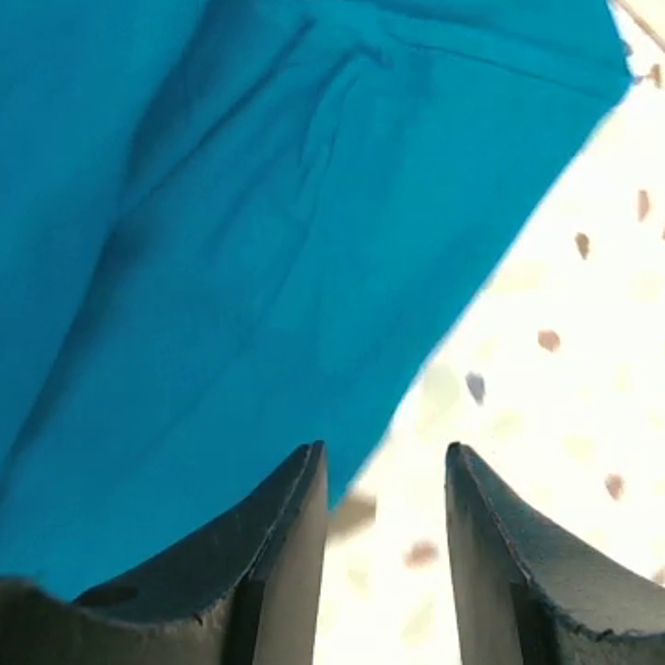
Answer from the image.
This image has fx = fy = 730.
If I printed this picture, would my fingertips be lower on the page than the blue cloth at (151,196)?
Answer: yes
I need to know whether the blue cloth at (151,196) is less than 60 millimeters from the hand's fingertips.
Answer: no
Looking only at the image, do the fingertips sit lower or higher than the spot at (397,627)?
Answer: higher
